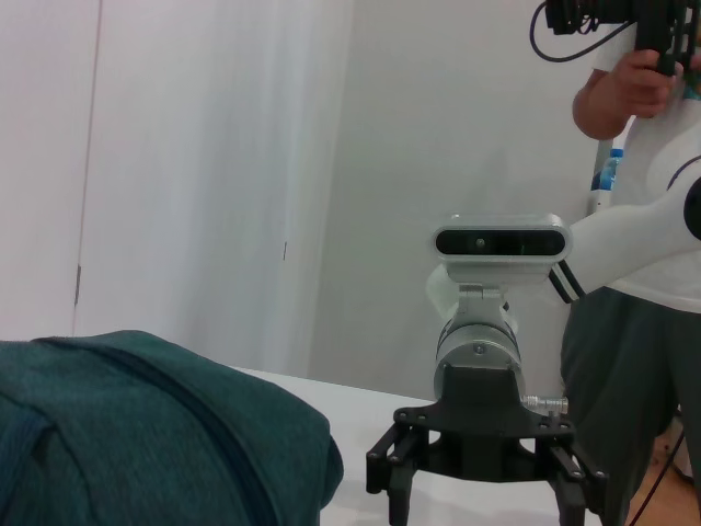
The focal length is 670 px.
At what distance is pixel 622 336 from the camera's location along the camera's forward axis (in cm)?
125.9

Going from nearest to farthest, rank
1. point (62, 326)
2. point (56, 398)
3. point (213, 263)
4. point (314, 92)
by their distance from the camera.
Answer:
point (56, 398), point (62, 326), point (213, 263), point (314, 92)

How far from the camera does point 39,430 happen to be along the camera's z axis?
0.224 meters

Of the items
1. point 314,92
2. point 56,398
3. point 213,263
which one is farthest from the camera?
point 314,92

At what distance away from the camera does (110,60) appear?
74.8 centimetres

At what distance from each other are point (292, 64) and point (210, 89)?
1.340 feet

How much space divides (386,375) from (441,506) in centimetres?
128.9

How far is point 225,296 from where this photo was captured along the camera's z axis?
3.875 ft

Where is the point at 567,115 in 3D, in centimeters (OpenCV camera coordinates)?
(61.2, -41.2, 183.8)

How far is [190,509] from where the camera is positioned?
0.219 meters

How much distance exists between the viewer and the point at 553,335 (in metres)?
1.779

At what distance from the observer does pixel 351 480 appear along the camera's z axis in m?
0.652

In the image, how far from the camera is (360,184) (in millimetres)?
1890

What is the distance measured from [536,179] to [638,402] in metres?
0.792

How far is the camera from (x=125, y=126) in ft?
2.613

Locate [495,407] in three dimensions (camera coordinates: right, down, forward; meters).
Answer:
(0.085, 0.079, 0.376)

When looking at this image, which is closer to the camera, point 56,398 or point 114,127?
point 56,398

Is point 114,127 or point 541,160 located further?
point 541,160

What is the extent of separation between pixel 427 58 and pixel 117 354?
1.707 meters

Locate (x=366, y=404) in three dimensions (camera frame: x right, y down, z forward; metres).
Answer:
(0.030, 0.187, 0.900)

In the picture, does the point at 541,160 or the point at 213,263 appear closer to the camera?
the point at 213,263

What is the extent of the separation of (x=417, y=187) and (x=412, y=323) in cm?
38.5

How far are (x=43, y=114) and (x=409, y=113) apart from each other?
133.7 centimetres
